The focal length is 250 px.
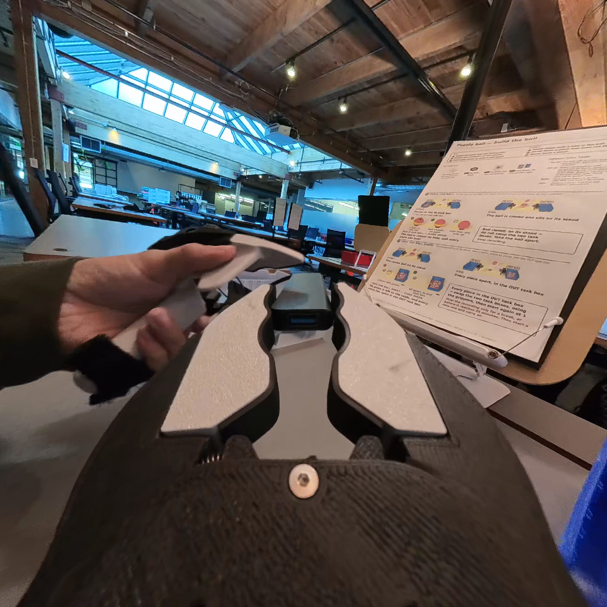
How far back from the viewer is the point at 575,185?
396 millimetres

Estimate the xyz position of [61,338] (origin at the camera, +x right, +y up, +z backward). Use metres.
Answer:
(-0.156, -0.023, -0.164)

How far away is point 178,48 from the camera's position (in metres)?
4.074

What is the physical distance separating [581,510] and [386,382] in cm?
16.2

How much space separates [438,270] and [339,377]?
446 millimetres

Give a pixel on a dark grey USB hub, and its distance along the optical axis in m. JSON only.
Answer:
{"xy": [301, 303], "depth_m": 0.120}

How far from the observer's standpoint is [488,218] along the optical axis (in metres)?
0.443

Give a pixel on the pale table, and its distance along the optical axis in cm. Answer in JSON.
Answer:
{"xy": [295, 423], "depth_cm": 29.7}

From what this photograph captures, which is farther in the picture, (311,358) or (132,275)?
(311,358)

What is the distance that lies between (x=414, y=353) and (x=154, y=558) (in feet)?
0.261

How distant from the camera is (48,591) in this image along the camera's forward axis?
40 mm

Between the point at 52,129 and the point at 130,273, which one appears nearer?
the point at 130,273

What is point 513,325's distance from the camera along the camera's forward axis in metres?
0.358

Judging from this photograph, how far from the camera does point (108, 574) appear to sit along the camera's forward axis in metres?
0.039

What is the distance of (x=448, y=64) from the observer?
3.532 meters

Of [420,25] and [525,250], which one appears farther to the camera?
[420,25]

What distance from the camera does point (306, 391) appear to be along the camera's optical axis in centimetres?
35.9

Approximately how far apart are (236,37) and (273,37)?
0.993m

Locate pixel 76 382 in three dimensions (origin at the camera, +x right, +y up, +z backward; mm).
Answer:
(-144, -50, -162)

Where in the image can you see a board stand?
[501,381]
